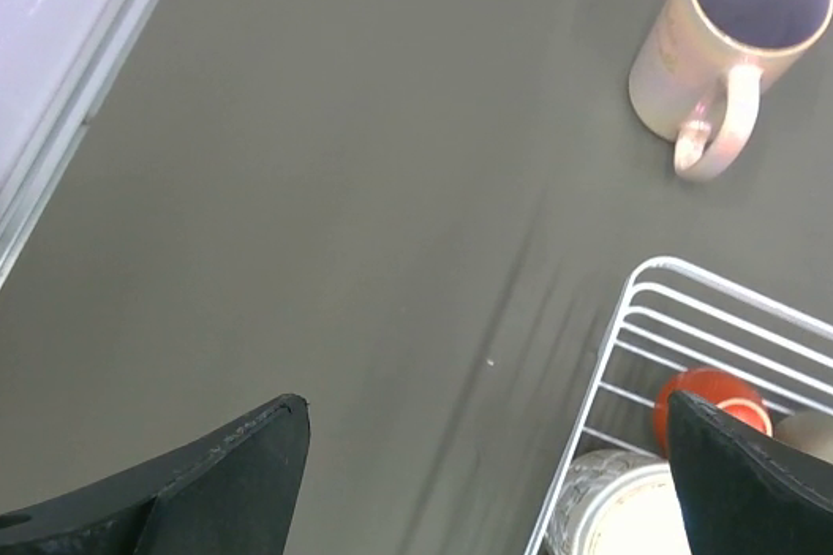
If the photo were rotated 180 degrees, which side would the handle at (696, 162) end up on, left or right?
Left
If this picture were rotated 90 degrees counterclockwise, which of the handle or the cream mug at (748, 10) would be further left?
The cream mug
Reading the image line by line, starting at the top like a page of text, which of the cream mug or the handle comes later?
The handle
